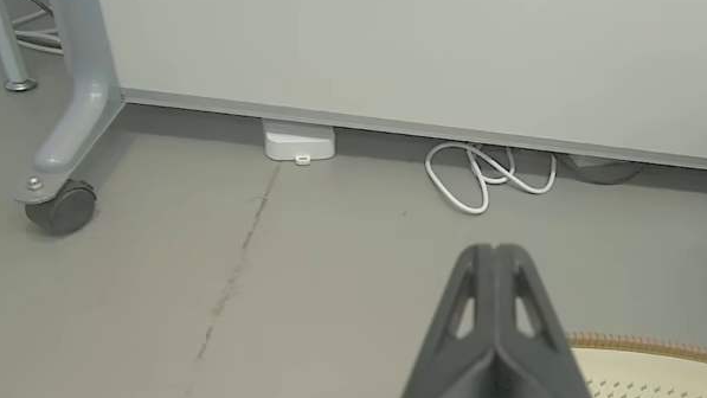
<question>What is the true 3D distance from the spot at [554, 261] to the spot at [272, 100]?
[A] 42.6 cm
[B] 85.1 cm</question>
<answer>[A]</answer>
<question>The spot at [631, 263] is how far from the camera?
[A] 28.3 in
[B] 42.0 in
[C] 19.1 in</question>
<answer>[A]</answer>
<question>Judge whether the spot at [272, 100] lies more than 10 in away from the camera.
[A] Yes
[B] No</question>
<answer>[A]</answer>
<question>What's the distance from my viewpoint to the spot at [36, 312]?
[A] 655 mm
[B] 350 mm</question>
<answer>[A]</answer>
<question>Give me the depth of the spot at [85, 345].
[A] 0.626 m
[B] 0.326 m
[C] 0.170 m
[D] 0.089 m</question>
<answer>[A]</answer>
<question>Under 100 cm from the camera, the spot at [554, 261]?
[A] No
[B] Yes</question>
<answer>[B]</answer>
